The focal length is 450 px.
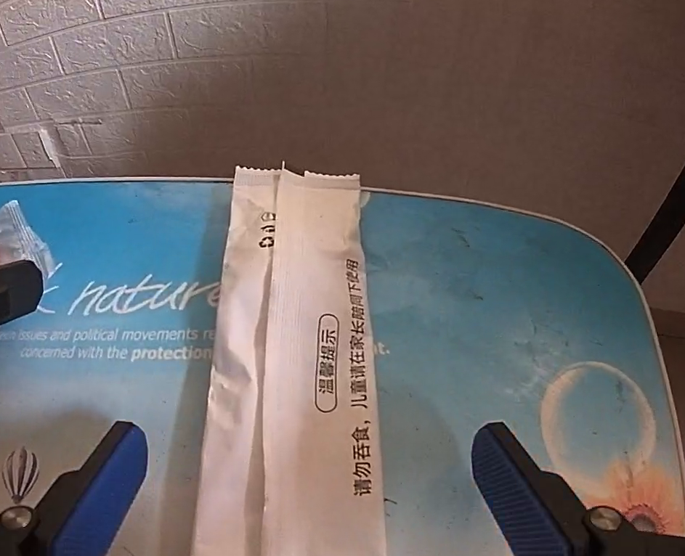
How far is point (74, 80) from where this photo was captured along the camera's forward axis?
0.53 m

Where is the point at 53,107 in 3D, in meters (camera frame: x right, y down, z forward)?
(-0.460, -0.287, 0.570)

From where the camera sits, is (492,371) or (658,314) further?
(658,314)

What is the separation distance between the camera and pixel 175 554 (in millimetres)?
99

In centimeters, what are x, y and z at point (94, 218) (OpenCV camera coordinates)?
(-11.5, -3.0, 18.4)

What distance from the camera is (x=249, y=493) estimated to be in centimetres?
10.4

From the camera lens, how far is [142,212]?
18.7 cm

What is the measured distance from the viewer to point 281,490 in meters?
0.10

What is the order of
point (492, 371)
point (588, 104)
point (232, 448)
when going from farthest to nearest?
point (588, 104) → point (492, 371) → point (232, 448)

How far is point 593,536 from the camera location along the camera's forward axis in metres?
0.06

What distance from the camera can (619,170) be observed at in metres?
0.53

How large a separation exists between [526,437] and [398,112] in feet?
1.61

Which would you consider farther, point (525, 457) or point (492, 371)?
point (492, 371)

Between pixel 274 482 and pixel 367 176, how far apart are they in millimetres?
560

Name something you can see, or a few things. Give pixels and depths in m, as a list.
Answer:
- long white sachet [293, 421]: 0.119 m

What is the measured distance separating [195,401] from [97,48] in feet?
1.94

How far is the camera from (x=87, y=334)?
14.4 centimetres

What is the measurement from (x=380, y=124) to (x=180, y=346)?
1.584 ft
